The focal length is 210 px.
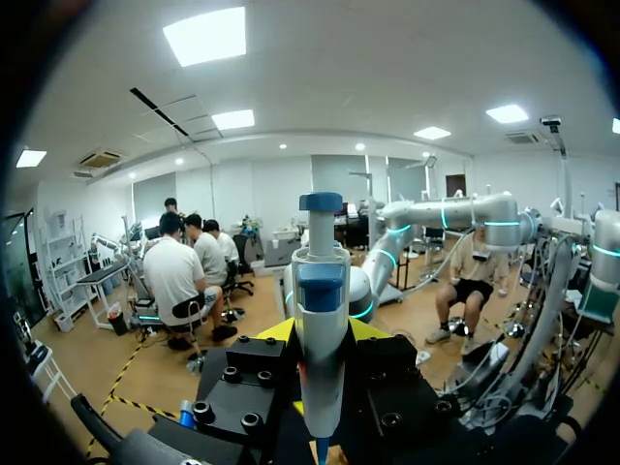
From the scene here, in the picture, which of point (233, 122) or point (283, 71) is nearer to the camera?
point (283, 71)

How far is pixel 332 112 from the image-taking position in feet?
8.962

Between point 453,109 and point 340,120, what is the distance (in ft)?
6.322

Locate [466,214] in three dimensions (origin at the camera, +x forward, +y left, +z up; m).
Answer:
(0.517, -0.455, 0.086)

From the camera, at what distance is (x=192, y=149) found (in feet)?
9.949

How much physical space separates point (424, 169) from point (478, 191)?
2.078 meters

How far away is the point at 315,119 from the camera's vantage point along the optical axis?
9.806ft

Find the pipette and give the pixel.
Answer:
(321, 320)

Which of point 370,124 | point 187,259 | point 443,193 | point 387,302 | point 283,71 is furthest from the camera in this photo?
point 443,193

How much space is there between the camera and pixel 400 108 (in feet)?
8.088

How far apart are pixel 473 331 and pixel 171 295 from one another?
95.74 inches

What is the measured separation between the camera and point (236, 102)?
196.1cm

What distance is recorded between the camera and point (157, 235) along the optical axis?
4068 millimetres

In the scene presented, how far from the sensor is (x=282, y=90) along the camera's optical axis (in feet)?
6.231

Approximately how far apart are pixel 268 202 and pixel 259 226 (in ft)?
3.752

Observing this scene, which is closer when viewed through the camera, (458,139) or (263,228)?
(458,139)

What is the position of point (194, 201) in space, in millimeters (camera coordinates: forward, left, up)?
(4606, 3294, 1085)

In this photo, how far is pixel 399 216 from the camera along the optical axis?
695 mm
